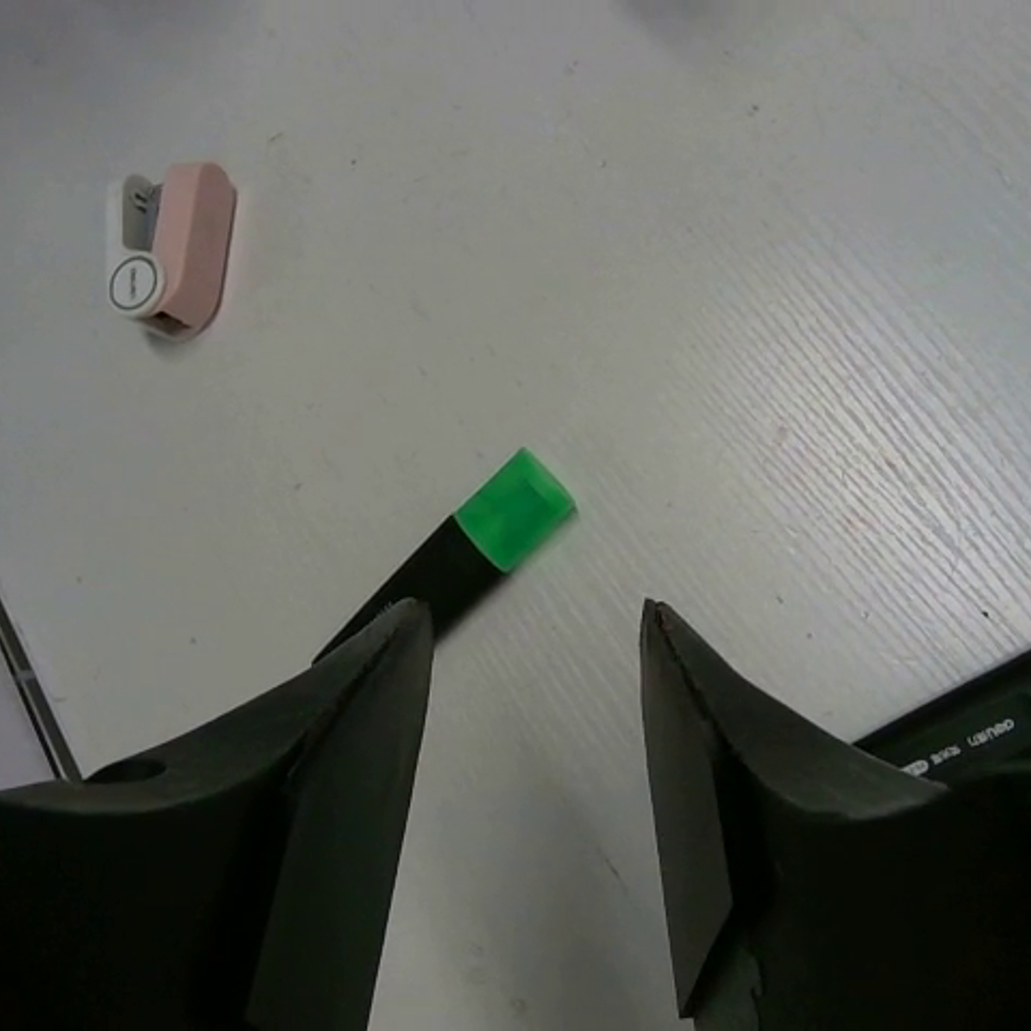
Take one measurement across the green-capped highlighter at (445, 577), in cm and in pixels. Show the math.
Actual span ~ 2.5 cm
Edge pixels: (419, 548), (471, 605)
Span in pixels = sqrt((471 - 419)**2 + (605 - 548)**2) = 77 px
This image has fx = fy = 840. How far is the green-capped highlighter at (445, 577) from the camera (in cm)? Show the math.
Distance from the camera = focal length * actual span / span in pixels = 840 * 2.5 / 77 = 27.3 cm
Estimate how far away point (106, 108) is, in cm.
36.4
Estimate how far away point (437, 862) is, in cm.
27.3
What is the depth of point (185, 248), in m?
0.310
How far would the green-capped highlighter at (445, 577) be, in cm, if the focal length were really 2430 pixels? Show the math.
Distance from the camera = focal length * actual span / span in pixels = 2430 * 2.5 / 77 = 78.9 cm
